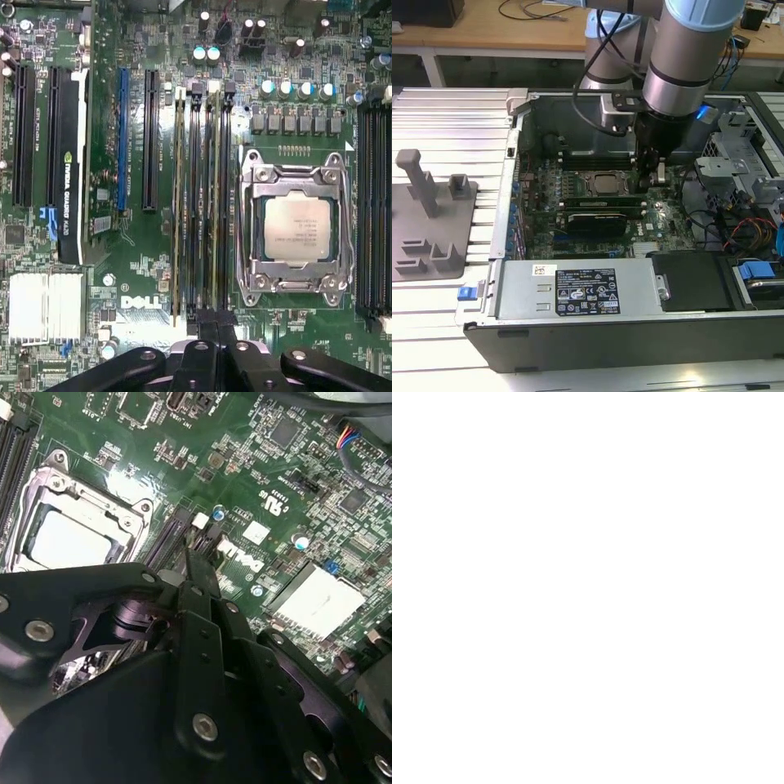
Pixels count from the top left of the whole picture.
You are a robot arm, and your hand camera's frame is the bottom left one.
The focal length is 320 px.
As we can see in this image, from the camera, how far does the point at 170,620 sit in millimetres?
115

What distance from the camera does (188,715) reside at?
0.066 m

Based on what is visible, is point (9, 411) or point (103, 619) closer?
point (103, 619)

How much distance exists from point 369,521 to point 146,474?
0.136 m

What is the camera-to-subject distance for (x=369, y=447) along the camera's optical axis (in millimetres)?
181

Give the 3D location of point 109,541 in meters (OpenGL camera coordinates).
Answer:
(-0.054, 0.029, -0.198)

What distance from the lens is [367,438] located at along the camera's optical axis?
178 mm

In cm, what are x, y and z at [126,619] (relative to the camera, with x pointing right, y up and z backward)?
(-2.5, -1.1, -11.4)

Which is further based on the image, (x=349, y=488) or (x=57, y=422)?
(x=349, y=488)

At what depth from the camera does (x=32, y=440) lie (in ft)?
0.561

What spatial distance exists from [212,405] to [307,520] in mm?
87

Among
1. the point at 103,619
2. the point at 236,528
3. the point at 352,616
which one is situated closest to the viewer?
the point at 103,619

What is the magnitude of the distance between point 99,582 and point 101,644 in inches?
0.81

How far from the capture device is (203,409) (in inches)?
6.61

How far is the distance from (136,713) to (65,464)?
0.160 metres

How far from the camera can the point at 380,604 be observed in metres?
0.233

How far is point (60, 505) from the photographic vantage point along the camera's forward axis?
7.28 inches

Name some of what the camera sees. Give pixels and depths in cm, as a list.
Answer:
- socket (75, 536): 19.4 cm
